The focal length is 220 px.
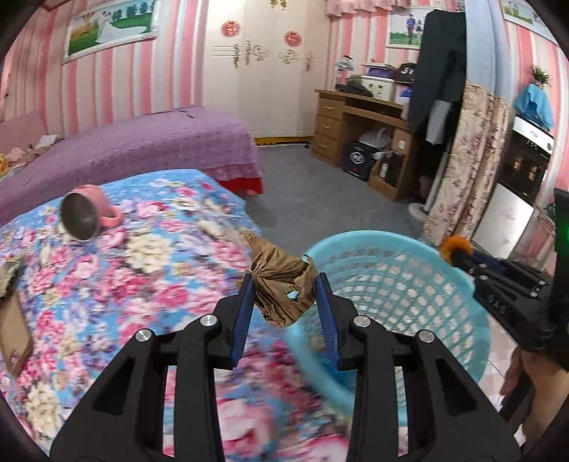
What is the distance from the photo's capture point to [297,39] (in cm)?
191.8

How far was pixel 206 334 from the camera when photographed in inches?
2.61

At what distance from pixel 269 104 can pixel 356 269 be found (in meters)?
2.467

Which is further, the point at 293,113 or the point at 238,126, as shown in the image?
the point at 293,113

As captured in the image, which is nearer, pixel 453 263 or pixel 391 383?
pixel 391 383

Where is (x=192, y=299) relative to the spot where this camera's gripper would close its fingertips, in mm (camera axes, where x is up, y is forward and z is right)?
(-33, 53, -85)

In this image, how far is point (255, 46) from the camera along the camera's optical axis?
1782 mm

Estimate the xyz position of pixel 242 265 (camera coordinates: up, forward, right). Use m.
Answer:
(-0.043, 0.237, -0.047)

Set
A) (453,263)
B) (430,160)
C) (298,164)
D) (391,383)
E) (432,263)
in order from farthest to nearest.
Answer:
1. (298,164)
2. (430,160)
3. (432,263)
4. (453,263)
5. (391,383)

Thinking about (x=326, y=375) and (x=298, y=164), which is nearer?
(x=326, y=375)

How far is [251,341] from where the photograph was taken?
0.158 metres

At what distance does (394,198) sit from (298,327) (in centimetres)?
164.5

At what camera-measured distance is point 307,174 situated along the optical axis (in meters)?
1.834

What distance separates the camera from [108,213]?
0.849 ft

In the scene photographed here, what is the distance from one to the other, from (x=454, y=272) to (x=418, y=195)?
1626 mm

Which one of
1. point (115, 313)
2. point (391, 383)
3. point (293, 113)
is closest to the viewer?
point (391, 383)

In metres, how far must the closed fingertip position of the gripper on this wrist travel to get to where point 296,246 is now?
0.922

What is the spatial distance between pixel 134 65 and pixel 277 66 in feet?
5.809

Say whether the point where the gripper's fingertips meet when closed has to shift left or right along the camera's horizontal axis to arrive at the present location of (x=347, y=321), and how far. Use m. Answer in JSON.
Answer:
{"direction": "right", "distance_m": 0.024}

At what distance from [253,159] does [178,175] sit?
26.80 inches

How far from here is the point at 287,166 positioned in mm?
1943

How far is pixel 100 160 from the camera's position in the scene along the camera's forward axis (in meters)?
0.671

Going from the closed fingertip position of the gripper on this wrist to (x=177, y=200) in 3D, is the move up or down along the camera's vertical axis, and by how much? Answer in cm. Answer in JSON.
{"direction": "up", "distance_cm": 7.5}

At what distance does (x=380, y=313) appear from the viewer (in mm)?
340

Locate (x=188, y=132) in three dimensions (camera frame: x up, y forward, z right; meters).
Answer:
(0.428, 0.868, -0.434)

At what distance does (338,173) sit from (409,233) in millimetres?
936

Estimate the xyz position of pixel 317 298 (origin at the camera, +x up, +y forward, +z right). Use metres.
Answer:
(-0.038, 0.110, 0.017)
